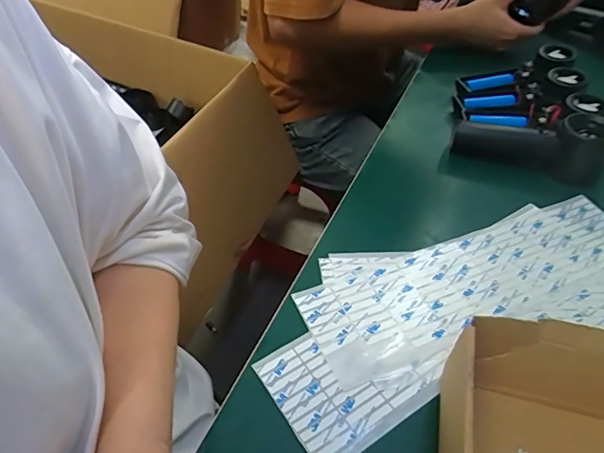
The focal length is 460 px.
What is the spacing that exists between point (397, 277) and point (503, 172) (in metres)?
0.22

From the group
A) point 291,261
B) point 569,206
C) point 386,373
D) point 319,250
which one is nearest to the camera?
point 386,373

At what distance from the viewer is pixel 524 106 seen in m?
0.58

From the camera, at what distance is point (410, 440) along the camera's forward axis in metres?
0.33

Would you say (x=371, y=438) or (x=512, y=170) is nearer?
(x=371, y=438)

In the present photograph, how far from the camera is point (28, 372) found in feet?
0.67

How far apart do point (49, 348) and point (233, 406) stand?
5.87 inches

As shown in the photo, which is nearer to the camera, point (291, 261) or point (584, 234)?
point (584, 234)

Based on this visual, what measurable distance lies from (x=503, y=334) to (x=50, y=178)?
30.4 cm

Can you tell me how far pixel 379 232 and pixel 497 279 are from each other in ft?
0.38

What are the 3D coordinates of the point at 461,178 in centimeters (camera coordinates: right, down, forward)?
(18.1, -5.4, 53.6)

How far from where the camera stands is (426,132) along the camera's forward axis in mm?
605

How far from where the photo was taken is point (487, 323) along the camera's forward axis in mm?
330

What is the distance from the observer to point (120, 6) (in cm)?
126.0

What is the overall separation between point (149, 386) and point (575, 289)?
368 mm

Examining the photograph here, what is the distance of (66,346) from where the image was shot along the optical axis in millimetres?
224

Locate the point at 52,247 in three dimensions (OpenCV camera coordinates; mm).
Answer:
(-123, 11, 223)

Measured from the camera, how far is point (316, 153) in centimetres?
88.3

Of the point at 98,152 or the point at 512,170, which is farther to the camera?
the point at 512,170

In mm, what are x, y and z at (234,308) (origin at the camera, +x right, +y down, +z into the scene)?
(-200, 245, 1369)

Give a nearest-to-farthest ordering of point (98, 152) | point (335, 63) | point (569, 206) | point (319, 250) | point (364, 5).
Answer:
point (98, 152) < point (319, 250) < point (569, 206) < point (364, 5) < point (335, 63)

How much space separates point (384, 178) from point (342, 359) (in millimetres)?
241

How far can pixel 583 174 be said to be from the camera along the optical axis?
524 millimetres
